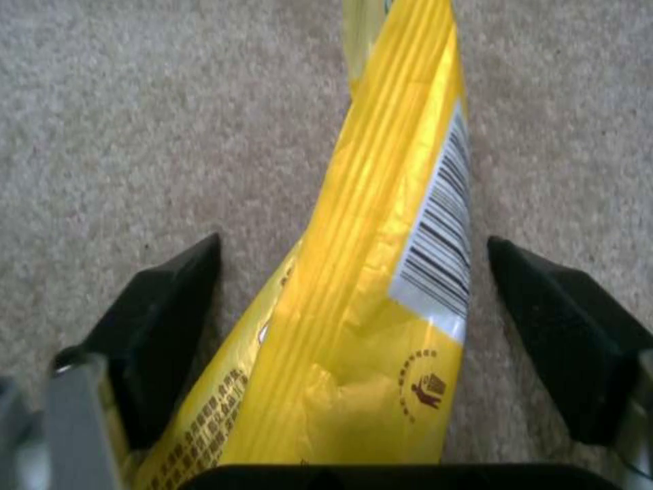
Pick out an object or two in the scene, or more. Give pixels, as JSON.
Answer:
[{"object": "yellow wrapper", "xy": [381, 272]}]

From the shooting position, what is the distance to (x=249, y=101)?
0.14 m

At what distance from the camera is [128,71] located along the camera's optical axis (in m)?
0.14

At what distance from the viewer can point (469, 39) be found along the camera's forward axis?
14.1 cm

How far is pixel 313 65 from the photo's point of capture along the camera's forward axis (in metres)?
0.14

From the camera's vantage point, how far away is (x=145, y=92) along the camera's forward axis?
0.446ft

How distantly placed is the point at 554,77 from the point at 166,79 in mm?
162

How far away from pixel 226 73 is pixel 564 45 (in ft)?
0.47

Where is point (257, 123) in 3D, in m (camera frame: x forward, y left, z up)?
(0.133, 0.029, 0.036)

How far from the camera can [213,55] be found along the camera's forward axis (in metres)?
0.14

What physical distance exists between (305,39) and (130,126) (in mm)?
77

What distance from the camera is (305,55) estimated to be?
0.460 feet

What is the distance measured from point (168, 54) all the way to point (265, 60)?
42mm

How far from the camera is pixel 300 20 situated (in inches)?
5.70

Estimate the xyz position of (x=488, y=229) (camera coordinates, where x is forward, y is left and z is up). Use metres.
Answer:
(0.122, -0.059, 0.004)
